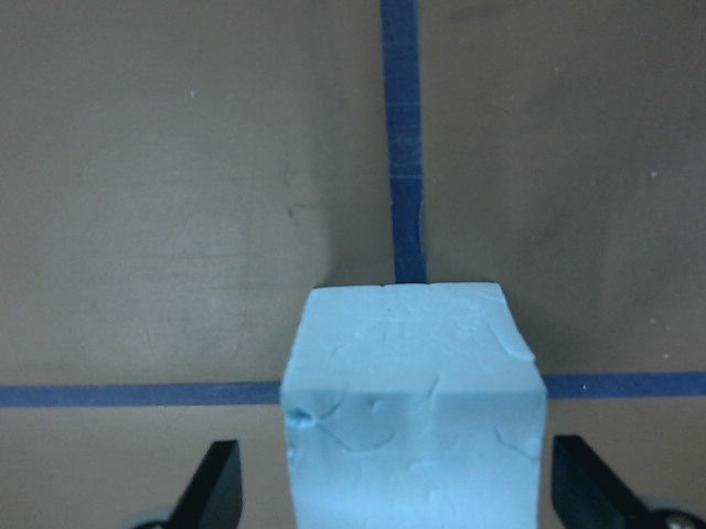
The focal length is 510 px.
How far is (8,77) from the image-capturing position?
150mm

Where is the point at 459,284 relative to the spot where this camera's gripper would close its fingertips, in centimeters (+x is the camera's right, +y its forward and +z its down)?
(2.1, 0.3, -5.1)

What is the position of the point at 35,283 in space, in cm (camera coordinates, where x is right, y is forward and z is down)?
(-11.0, 17.6, 0.7)

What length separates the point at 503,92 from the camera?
142 millimetres

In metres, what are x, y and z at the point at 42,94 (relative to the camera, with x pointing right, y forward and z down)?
(-0.093, 0.151, -0.050)

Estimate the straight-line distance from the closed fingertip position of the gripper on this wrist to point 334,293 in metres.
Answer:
0.052

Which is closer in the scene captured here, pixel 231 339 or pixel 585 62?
pixel 585 62

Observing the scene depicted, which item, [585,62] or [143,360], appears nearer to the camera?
[585,62]

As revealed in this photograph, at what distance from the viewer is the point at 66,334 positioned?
18.3cm

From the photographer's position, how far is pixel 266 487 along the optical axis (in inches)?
5.01

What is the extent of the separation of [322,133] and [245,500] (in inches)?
3.88

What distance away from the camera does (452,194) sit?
15.4 cm

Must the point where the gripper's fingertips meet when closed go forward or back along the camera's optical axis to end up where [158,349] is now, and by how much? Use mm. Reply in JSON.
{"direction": "forward", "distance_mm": 22}

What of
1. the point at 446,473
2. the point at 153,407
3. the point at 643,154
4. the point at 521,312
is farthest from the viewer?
the point at 153,407

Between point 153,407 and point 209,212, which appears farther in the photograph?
point 153,407

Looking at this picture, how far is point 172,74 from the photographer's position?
146 millimetres

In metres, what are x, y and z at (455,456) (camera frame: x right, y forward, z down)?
(0.023, 0.117, 0.044)

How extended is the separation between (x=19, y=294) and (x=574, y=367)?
192 millimetres

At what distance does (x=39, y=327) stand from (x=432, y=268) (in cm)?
14.0

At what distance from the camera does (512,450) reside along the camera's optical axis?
11.5cm

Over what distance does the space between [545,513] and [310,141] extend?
0.115 m

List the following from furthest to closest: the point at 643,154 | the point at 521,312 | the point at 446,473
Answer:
the point at 521,312, the point at 643,154, the point at 446,473

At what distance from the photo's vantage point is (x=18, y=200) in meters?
0.165

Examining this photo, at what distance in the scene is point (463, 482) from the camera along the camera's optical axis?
0.120m

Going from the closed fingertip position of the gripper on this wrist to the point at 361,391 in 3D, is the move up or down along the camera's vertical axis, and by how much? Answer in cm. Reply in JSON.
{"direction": "up", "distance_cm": 2.9}

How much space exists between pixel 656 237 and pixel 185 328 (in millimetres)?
154

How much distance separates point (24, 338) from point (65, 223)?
2.01 inches
